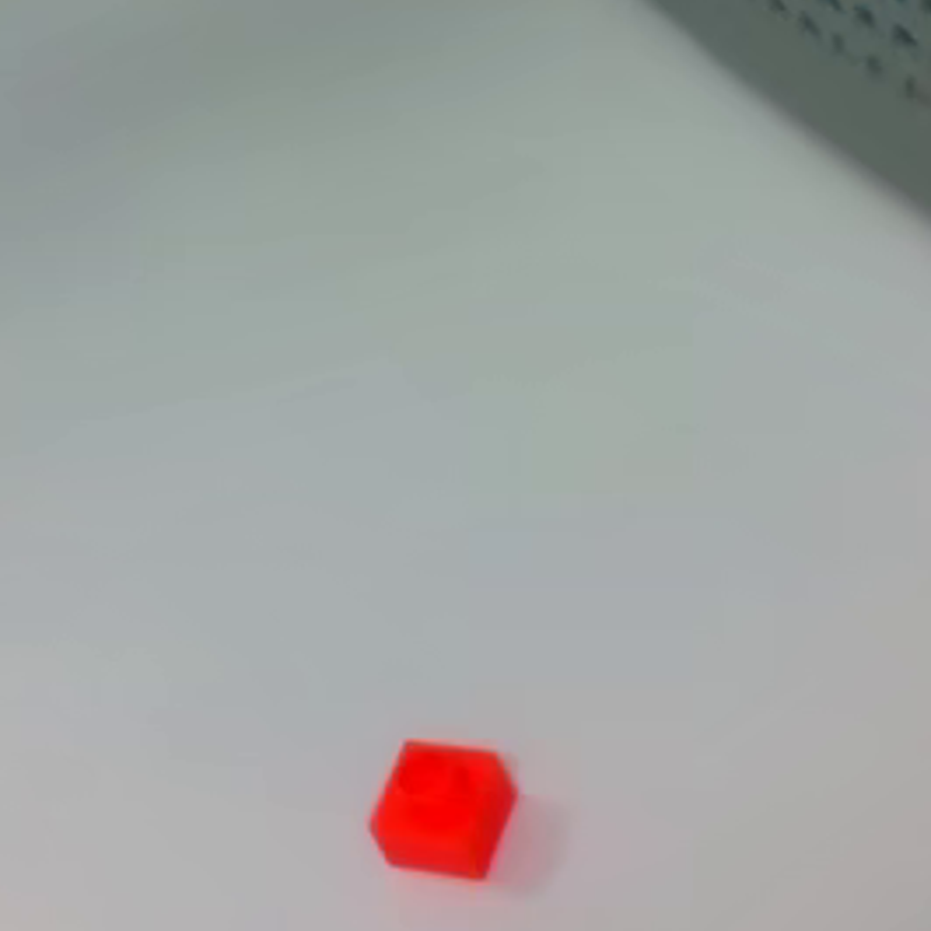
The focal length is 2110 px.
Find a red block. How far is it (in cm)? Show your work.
Position in the image: (442, 810)
Edges: (375, 798), (514, 821)
Apparent span = √((514 - 375)² + (821 - 798)²) = 141 px
Real span ≈ 2.0 cm
Distance from the camera = focal length · real span / apparent span = 2110 · 2.0 / 141 = 29.9 cm
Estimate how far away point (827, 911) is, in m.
0.276
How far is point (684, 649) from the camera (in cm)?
31.8
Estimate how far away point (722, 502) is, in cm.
33.7
